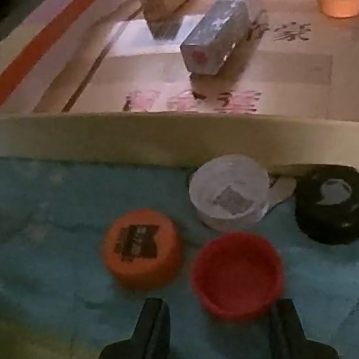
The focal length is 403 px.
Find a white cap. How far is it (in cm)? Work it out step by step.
Position in the image: (229, 191)
Endpoints: (189, 193), (268, 193)
Span in pixels = 268 - 189 = 79 px
Physical span ≈ 3.0 cm
Distance = focal length × physical span / span in pixels = 403 × 3.0 / 79 = 15.3 cm
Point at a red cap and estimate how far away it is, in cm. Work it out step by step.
Position in the image: (238, 274)
Endpoints: (203, 307), (271, 244)
Span in pixels = √((271 - 203)² + (307 - 244)²) = 93 px
Physical span ≈ 3.1 cm
Distance = focal length × physical span / span in pixels = 403 × 3.1 / 93 = 13.4 cm
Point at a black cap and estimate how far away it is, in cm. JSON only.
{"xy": [335, 203], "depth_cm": 14.1}
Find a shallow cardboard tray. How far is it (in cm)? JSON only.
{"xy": [295, 145], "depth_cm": 14.9}
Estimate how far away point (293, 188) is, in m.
0.161
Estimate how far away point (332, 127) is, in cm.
13.7
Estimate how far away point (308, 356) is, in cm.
9.2
